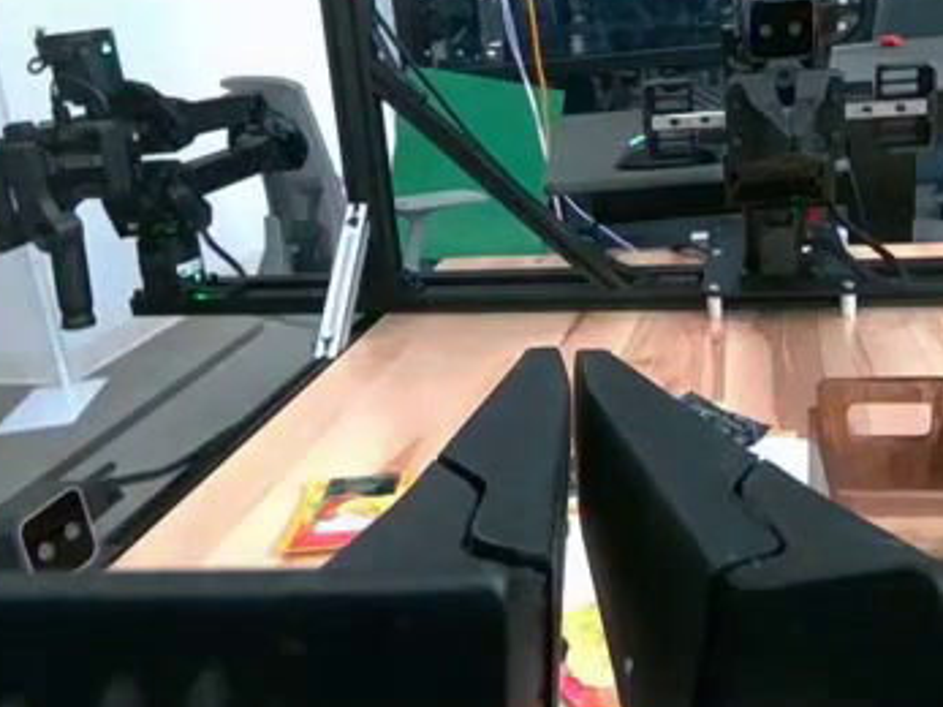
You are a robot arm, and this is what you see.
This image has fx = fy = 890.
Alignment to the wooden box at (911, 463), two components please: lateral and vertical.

191 millimeters right and 201 millimeters down

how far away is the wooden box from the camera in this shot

430 millimeters

